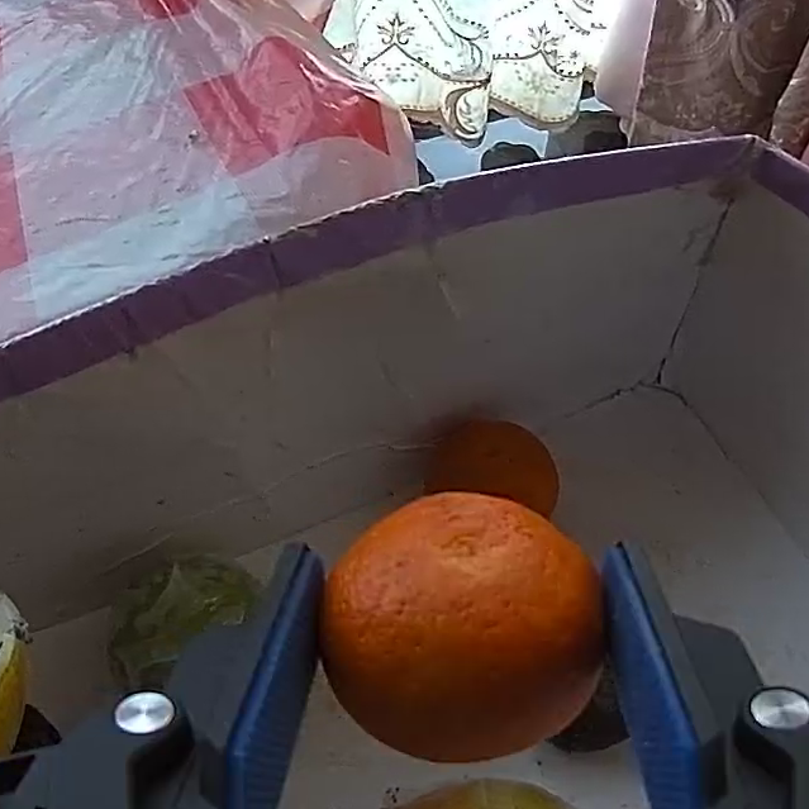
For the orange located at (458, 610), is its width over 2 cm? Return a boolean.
True

